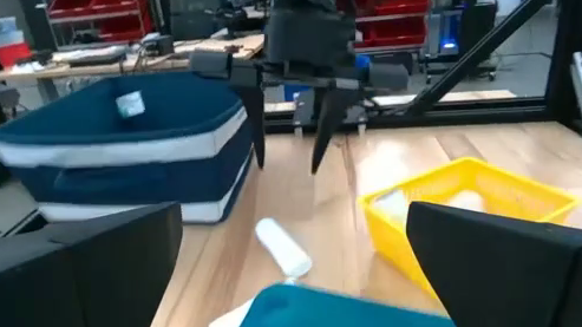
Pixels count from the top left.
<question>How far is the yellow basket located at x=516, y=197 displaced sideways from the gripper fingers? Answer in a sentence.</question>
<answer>Relative to the jaws, the side-to-side position of the yellow basket located at x=516, y=197 is 22.7 cm to the right.</answer>
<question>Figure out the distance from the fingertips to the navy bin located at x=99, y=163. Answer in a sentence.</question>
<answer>Distance from the claw tips to the navy bin located at x=99, y=163 is estimated at 33.5 cm.</answer>
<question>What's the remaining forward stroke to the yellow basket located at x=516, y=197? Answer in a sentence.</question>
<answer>Looking down the gripper's axis, the fingertips are behind the yellow basket located at x=516, y=197 by 22.7 cm.</answer>
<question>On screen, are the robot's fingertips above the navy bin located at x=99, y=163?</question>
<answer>No.</answer>
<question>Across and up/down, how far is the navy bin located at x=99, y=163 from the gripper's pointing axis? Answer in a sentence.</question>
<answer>To center the navy bin located at x=99, y=163 on the tool axis, the gripper moves 18.0 cm to the left and 8.6 cm down.</answer>
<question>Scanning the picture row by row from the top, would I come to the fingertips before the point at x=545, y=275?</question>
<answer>Yes.</answer>
